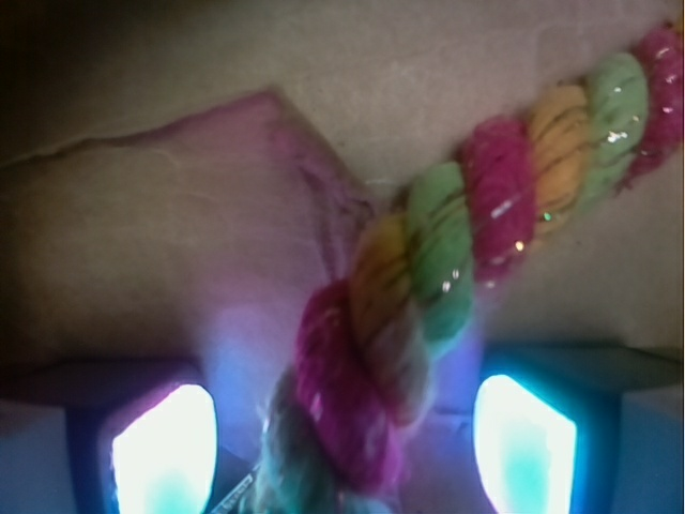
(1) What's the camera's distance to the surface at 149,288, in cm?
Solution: about 7.3cm
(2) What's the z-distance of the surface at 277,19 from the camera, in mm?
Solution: about 63mm
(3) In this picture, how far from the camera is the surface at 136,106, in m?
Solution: about 0.066m
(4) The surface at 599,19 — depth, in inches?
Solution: about 2.5in
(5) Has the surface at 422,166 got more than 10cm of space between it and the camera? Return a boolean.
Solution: false
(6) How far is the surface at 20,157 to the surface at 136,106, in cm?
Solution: about 2.7cm
